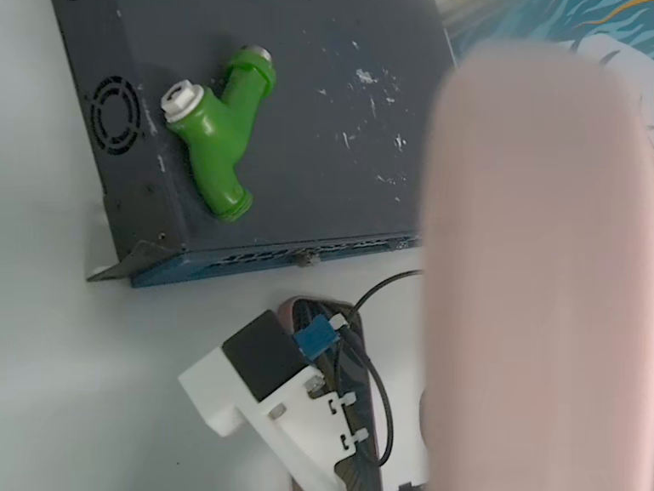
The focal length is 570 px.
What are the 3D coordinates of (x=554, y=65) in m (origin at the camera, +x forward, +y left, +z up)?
(0.056, -0.024, 0.018)

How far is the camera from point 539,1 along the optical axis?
78.4 cm

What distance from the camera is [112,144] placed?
1.105ft

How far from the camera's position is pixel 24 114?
12.90 inches

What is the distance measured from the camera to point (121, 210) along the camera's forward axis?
33.4cm

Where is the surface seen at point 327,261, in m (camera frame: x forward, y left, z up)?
(0.461, -0.005, -0.012)

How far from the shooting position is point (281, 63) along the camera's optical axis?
0.420m

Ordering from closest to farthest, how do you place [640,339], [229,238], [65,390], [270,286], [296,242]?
[640,339] → [65,390] → [229,238] → [296,242] → [270,286]

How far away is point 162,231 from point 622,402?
0.285 m

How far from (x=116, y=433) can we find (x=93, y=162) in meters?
0.130

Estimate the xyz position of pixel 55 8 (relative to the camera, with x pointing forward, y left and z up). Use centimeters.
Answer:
(35.6, 13.3, 11.7)

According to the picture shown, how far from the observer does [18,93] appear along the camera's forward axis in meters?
0.329

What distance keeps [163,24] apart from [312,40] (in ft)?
0.455

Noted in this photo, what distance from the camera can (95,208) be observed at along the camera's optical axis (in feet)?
1.107

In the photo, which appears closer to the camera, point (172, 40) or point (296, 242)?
point (172, 40)

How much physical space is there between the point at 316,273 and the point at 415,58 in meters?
0.272

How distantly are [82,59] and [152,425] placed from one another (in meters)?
0.179

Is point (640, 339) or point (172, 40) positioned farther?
point (172, 40)

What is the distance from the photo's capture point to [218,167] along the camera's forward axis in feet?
1.051

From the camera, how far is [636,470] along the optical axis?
0.179 feet

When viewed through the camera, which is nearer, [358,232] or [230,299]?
[230,299]

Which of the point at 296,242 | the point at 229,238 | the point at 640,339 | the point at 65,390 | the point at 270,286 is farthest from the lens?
the point at 270,286

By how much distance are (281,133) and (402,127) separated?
0.169m
